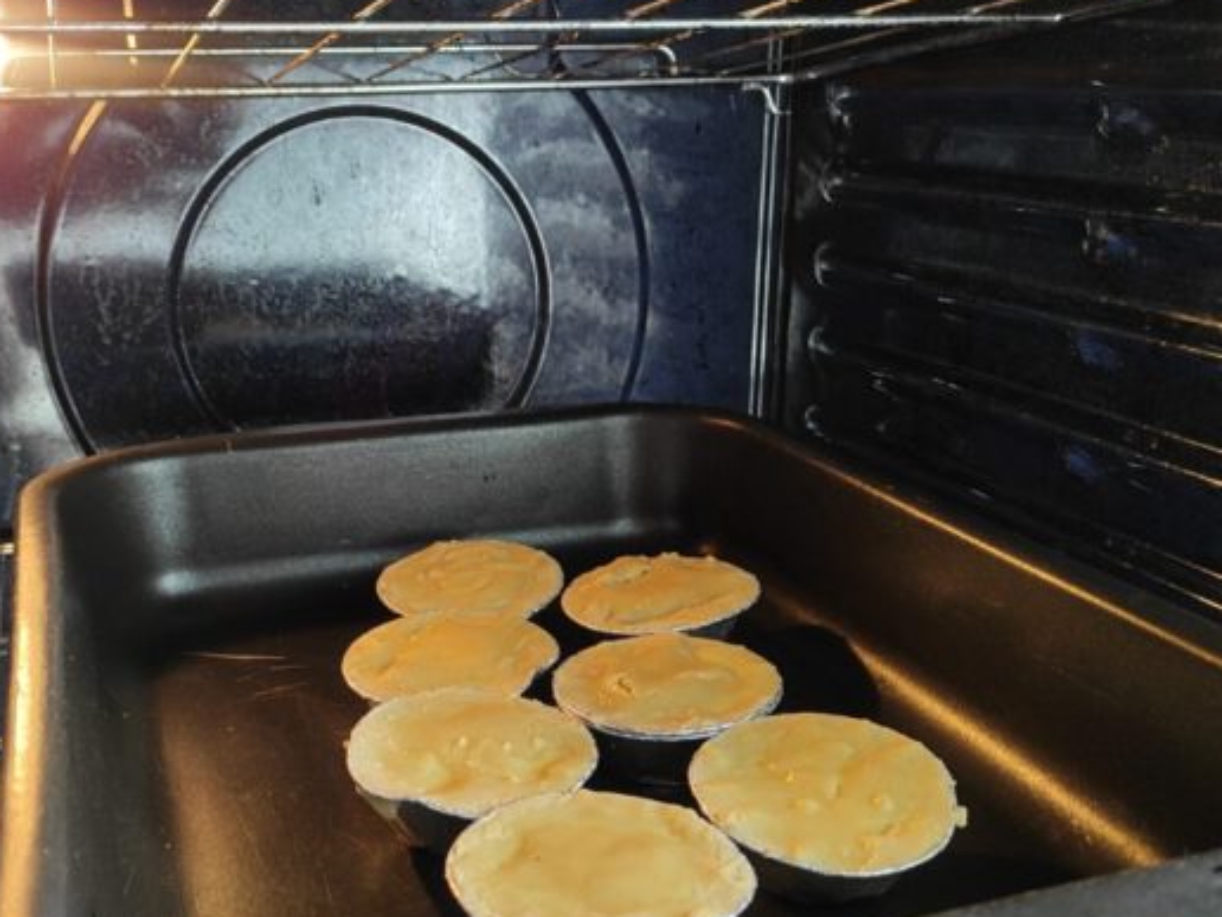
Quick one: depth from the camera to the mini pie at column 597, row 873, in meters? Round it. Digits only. 0.42
